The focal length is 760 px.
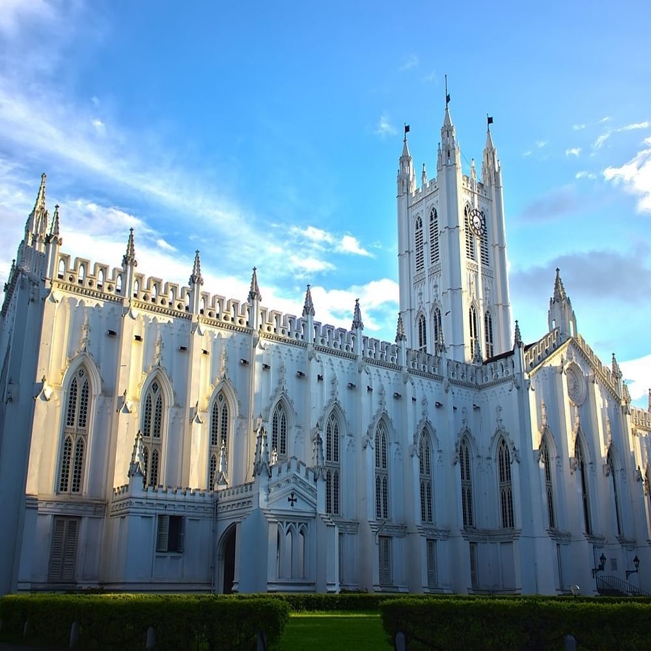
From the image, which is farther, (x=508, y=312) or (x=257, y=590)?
(x=508, y=312)

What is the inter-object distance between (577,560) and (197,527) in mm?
27353

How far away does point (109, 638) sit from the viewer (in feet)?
58.2

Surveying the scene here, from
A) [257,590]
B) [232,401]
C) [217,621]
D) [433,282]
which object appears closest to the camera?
[217,621]

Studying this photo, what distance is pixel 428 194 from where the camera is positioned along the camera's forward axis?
2857 inches

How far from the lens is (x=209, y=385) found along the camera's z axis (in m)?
40.5

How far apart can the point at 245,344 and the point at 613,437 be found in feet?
103

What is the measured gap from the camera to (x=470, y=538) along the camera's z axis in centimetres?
4962

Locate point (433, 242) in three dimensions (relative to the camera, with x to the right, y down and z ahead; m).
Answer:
(10.05, -7.70, 70.69)

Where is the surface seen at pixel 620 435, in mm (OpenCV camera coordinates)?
(22749, 8503, 58750)

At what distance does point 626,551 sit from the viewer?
178 ft

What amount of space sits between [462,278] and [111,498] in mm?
40478

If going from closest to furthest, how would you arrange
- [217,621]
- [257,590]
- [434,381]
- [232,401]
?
[217,621] < [257,590] < [232,401] < [434,381]

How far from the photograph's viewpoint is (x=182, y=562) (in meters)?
35.1

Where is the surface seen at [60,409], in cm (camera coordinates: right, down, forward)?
(-1223, 389, 3516)

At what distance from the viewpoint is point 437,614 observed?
16484 mm

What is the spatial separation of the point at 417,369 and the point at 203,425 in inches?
693

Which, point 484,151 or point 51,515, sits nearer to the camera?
point 51,515

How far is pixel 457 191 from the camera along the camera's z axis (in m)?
70.2

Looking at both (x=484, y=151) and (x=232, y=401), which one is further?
(x=484, y=151)

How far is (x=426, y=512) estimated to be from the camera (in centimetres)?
4844

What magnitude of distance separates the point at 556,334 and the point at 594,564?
1616 centimetres

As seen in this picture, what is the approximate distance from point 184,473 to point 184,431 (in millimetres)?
2167
